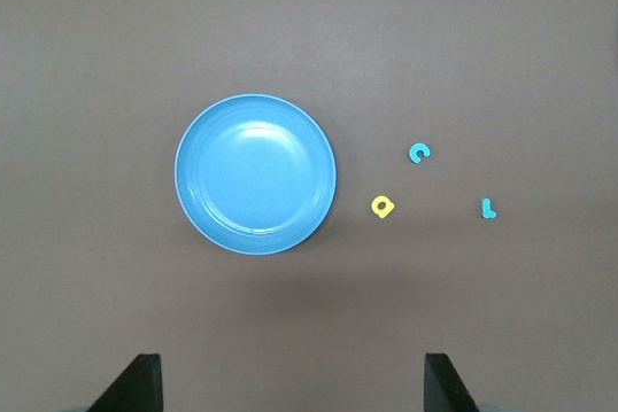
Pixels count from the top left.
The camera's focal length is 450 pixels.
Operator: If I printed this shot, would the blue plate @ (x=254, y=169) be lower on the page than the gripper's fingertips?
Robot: No.
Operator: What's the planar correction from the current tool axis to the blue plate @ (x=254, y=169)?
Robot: Go 7.6 centimeters left and 5.9 centimeters up.
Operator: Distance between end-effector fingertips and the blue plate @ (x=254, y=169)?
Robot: Close to 41.2 centimeters.
